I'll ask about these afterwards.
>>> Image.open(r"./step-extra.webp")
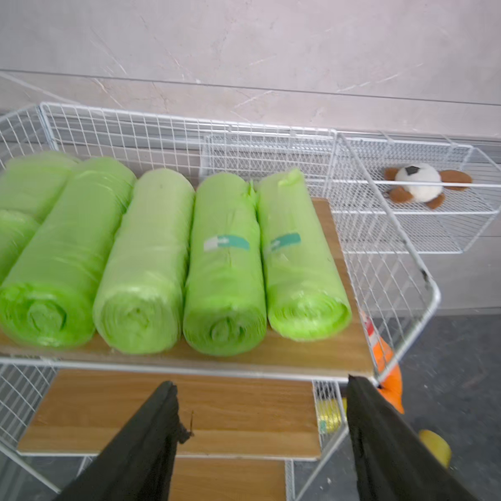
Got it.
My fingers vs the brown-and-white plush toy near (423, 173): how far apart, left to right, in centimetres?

right by 22.5

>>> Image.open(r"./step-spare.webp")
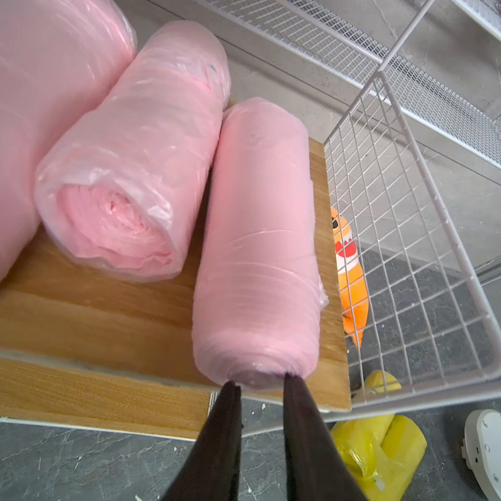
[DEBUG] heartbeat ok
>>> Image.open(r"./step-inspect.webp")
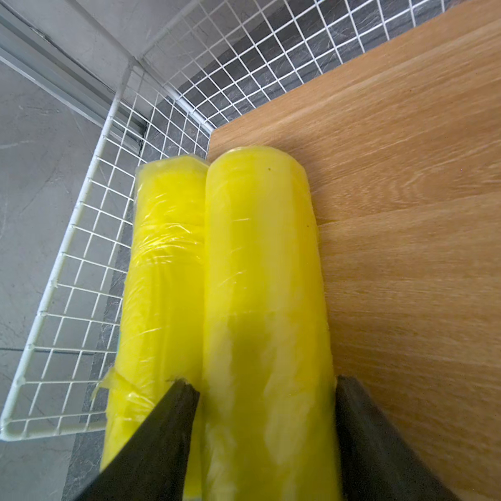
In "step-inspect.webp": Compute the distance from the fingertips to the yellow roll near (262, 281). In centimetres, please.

3.7

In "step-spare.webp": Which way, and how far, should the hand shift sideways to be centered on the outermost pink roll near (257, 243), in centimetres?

left by 0.2

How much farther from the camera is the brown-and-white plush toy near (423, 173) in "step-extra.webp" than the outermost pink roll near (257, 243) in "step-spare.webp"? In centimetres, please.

29.6

